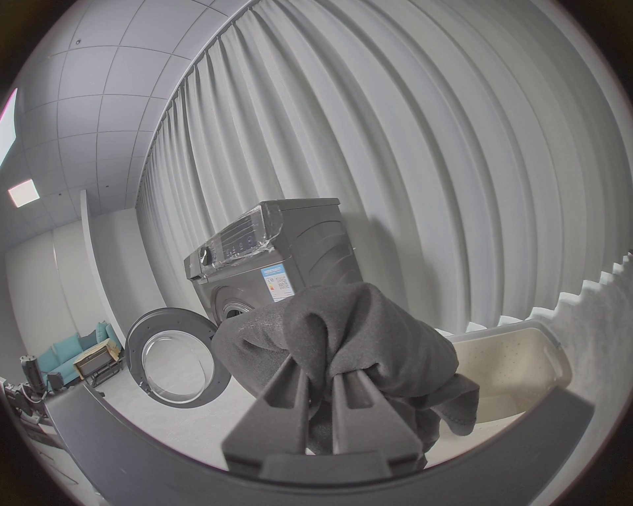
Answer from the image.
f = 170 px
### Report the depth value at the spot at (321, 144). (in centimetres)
around 74 centimetres

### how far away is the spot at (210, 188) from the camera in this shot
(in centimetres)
around 119 centimetres

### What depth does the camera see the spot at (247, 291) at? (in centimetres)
around 43 centimetres

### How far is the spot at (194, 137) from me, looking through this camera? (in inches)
around 46 inches

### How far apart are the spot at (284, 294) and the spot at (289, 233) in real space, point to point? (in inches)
around 5 inches

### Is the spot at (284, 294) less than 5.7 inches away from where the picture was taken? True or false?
false

